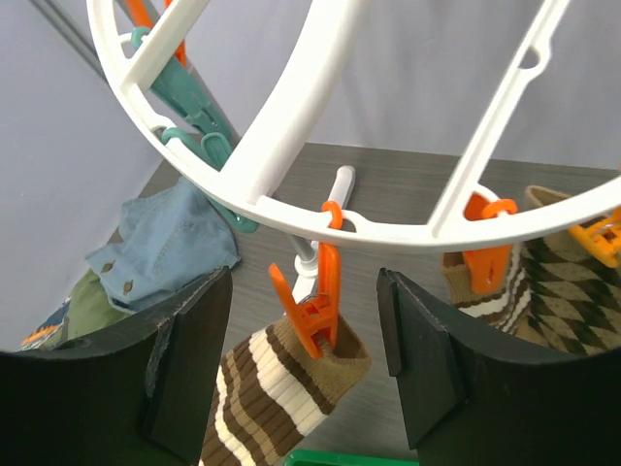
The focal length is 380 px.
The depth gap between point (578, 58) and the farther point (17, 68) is twenty-five centimetres.
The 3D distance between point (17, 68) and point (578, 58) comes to eighty-seven centimetres.
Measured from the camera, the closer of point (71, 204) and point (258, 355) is point (258, 355).
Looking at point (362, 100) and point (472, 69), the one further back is point (362, 100).
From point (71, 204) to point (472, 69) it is eighty centimetres.
